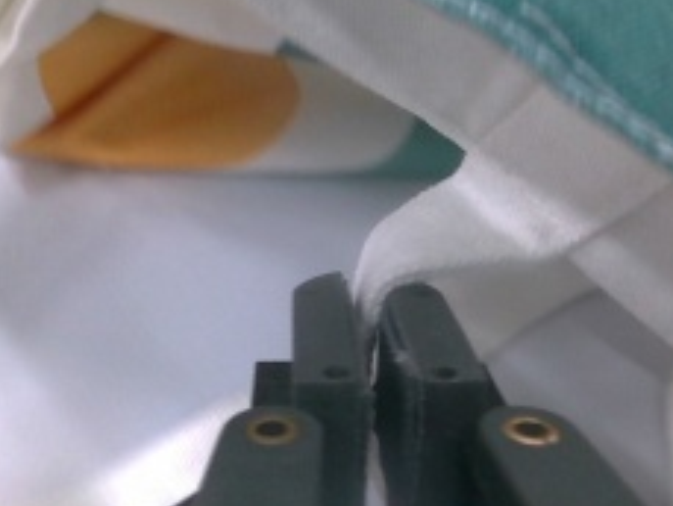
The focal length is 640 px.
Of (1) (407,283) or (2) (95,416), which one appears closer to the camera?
(1) (407,283)

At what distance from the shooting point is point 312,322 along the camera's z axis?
94mm

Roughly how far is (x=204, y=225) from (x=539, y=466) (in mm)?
148

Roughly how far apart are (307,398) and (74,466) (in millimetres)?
94

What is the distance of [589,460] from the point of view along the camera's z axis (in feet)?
0.216

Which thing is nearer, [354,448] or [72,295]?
[354,448]

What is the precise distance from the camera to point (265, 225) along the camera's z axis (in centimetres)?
19.6

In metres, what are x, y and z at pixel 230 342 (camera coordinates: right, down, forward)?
(-0.029, 0.024, 0.171)

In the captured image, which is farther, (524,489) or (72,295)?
(72,295)

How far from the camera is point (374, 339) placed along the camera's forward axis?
9.9cm

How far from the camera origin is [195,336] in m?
0.172

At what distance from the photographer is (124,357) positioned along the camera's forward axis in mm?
168

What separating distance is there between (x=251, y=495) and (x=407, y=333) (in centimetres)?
3.6

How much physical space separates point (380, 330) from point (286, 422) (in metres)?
0.028

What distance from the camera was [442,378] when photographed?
0.080 metres

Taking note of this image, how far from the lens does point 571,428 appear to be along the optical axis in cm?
7.2

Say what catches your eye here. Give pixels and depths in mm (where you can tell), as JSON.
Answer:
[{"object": "white hem", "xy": [448, 248], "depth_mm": 120}, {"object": "green panel", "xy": [598, 69]}]

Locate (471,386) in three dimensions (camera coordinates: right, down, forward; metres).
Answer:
(0.016, 0.016, 0.077)
